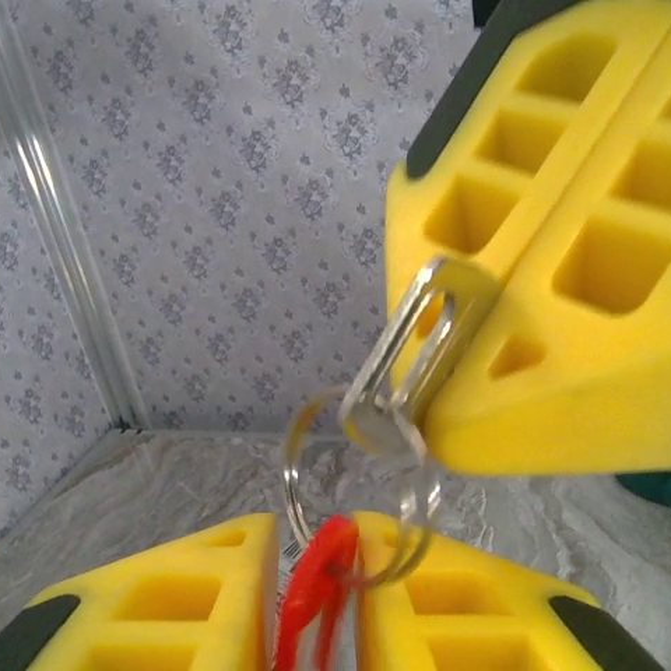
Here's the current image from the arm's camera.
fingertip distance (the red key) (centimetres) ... 2.2
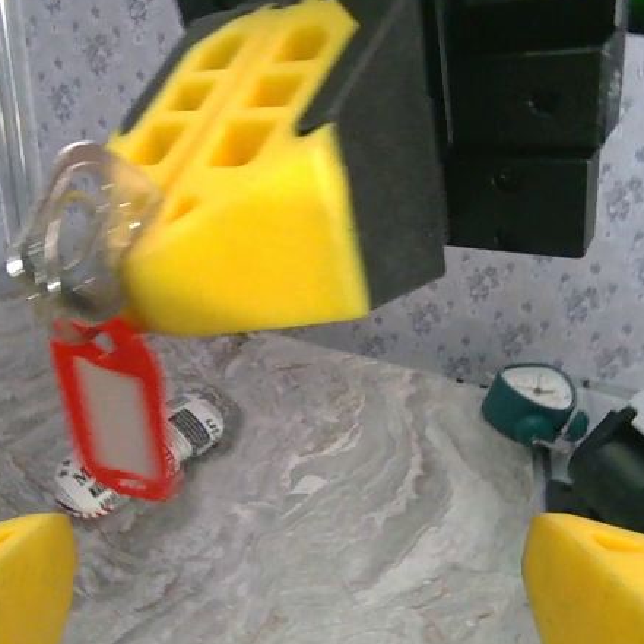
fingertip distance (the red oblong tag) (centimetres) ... 4.2
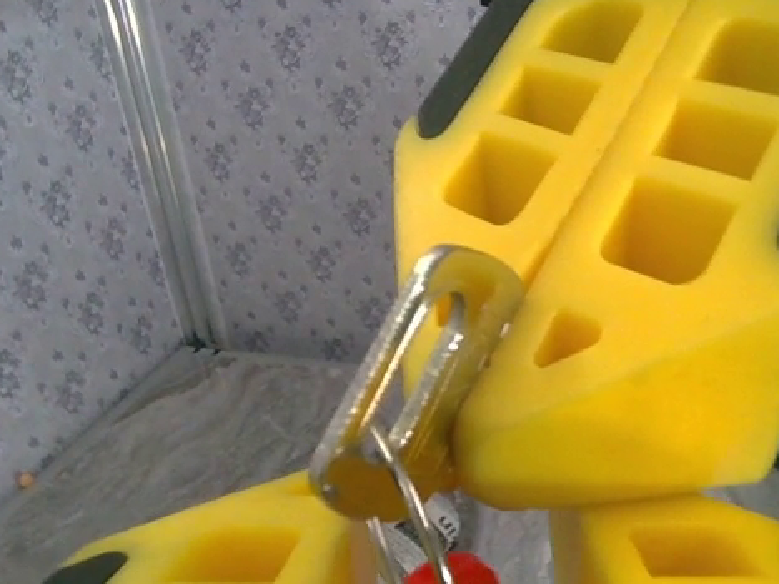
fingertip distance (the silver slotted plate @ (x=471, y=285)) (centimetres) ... 4.8
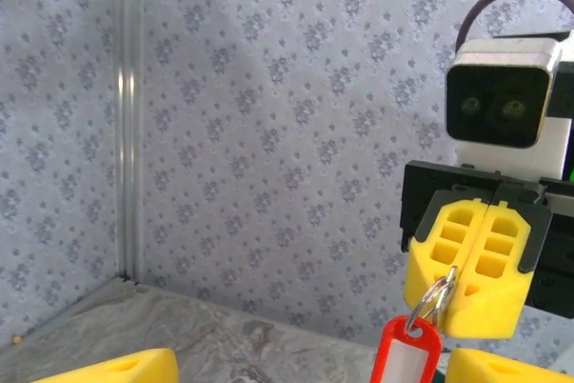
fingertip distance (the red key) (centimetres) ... 5.8
